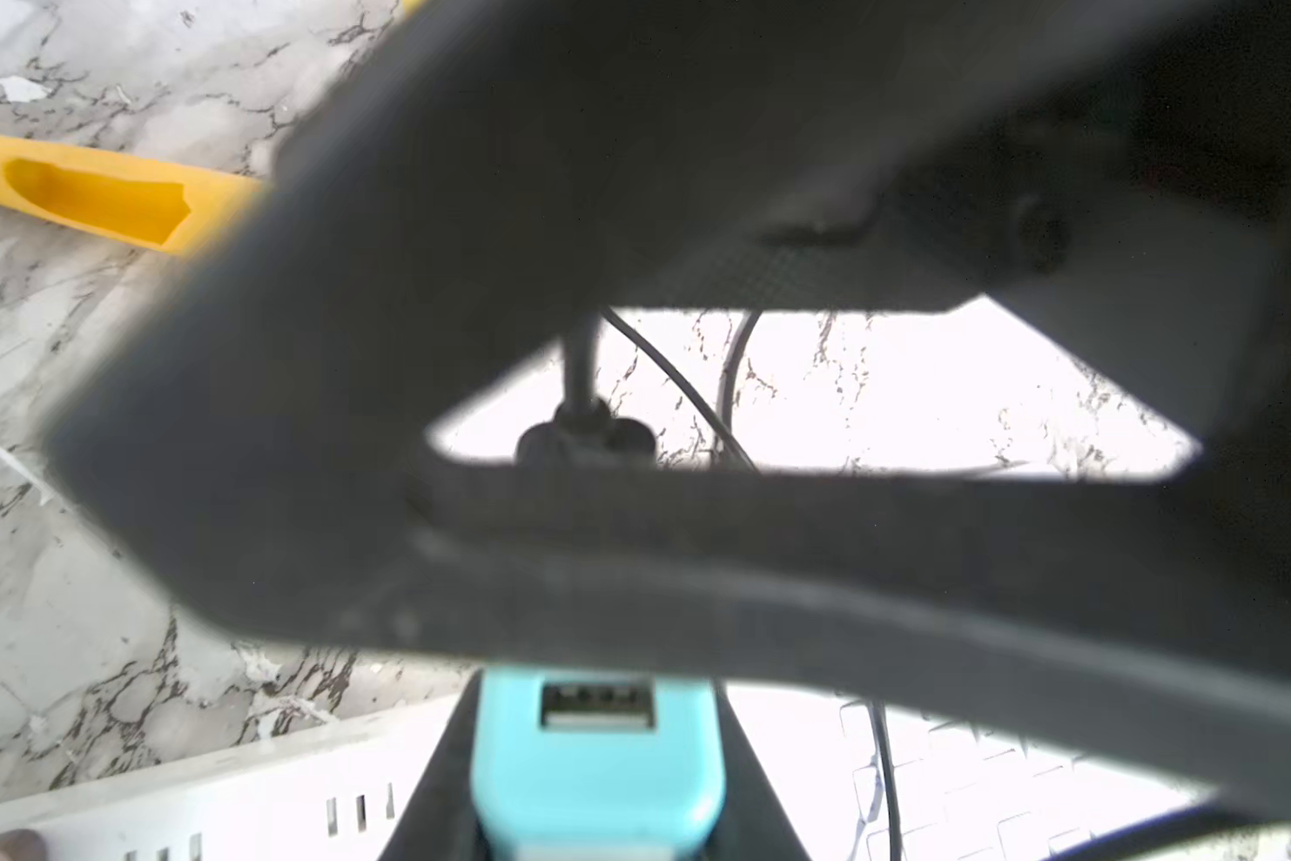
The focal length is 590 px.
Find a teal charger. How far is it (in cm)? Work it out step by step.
Position in the image: (638, 782)
Edges: (471, 769), (723, 769)
Size in the image = 723 - 471 = 252 px
Physical size ≈ 2.7 cm
Depth = focal length * physical size / size in the image = 590 * 2.7 / 252 = 6.3 cm
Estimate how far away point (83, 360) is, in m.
0.171
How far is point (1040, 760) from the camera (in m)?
0.197
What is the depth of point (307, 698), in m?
0.162
